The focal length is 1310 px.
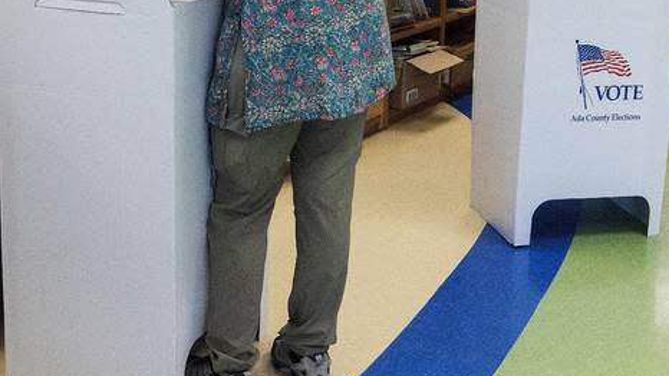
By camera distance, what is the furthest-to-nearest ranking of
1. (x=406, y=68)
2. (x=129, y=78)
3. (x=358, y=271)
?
1. (x=406, y=68)
2. (x=358, y=271)
3. (x=129, y=78)

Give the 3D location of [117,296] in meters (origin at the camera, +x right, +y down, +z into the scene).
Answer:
(-0.53, 0.26, 3.15)

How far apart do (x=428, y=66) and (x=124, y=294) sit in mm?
3235

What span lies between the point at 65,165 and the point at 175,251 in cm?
34

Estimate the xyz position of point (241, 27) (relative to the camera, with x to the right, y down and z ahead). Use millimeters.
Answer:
(-212, -367, 2982)

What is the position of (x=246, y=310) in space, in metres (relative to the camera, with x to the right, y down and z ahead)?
(-0.22, 0.30, 3.21)

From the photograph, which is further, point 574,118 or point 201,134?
point 574,118

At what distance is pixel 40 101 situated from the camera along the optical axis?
10.1 ft

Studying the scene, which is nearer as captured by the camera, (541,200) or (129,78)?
(129,78)

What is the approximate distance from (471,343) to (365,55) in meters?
1.06

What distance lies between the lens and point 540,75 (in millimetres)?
4389

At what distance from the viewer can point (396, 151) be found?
18.8 ft

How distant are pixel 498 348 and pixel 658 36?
1.35m

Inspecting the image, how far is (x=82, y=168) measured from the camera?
3084mm

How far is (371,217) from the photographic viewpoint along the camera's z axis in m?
4.80

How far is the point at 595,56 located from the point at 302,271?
1.60 m

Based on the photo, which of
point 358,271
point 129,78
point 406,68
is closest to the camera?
point 129,78

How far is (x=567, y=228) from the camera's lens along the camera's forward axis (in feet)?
15.7

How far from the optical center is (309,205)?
3228mm

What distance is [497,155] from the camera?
464 cm

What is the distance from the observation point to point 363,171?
5404 millimetres

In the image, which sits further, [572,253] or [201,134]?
[572,253]

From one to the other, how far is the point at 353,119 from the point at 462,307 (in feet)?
3.37
